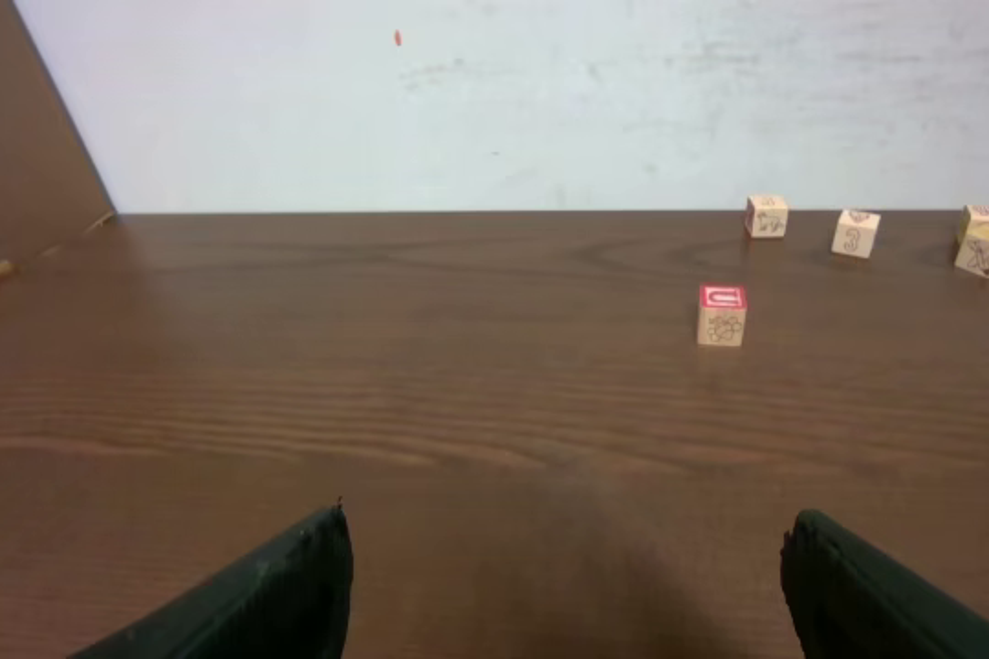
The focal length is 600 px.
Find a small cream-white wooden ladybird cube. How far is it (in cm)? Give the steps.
Pixel: (720, 299)
Edges: (722, 286), (722, 345)
Span in pixels = 345 - 286 = 59 px
True span ≈ 4.0 cm
Depth = focal length × true span / span in pixels = 600 × 4.0 / 59 = 40.7 cm
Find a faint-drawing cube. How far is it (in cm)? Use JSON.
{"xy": [980, 216], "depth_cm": 48.7}
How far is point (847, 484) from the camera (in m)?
0.303
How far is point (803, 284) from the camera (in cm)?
46.8
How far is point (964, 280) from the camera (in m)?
0.464
